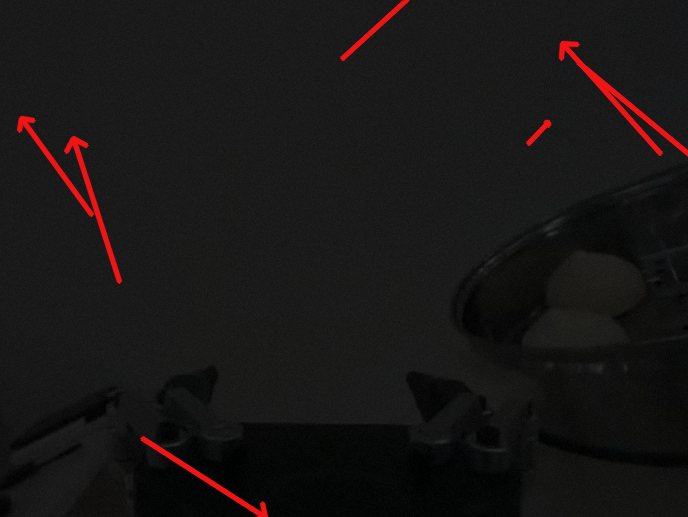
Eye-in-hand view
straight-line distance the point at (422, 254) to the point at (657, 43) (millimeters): 373
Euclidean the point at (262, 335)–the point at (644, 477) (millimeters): 503
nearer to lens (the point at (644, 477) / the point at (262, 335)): point at (644, 477)
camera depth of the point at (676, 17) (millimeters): 622
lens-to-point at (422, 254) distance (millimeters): 682
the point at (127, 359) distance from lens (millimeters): 698
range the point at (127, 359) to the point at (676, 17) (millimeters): 840
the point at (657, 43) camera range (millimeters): 628
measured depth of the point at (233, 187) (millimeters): 652
